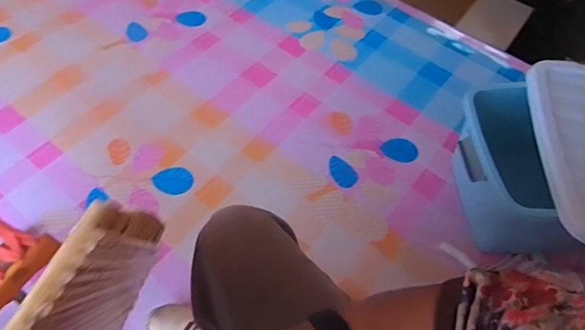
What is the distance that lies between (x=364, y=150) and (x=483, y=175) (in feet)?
1.03

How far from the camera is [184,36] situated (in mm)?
1256

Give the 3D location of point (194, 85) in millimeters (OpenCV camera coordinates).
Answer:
(-245, -203, 1172)

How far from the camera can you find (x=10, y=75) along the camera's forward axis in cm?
120.0

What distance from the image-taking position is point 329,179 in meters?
1.05

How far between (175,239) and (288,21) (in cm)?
71.9

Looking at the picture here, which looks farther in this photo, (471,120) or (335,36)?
(335,36)

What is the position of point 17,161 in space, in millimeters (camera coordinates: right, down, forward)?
(-609, -12, 1075)

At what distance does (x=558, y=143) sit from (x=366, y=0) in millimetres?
762

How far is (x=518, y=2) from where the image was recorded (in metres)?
1.97

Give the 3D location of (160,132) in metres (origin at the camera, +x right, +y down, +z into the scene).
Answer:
(-0.306, -0.078, 1.106)

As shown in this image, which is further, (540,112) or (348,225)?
(348,225)

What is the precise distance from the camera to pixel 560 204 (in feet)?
2.44

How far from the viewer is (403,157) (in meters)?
1.07

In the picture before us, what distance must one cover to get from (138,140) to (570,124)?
906 mm

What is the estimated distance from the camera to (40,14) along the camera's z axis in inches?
52.36

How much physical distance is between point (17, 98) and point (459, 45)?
115.7 centimetres

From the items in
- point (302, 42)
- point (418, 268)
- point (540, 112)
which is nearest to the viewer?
point (540, 112)

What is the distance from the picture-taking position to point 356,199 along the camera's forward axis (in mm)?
1025

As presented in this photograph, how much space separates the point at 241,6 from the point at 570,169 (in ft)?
3.21

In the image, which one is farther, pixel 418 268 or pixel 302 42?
pixel 302 42

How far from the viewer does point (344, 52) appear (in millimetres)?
1239

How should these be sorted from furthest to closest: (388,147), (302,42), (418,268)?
(302,42)
(388,147)
(418,268)
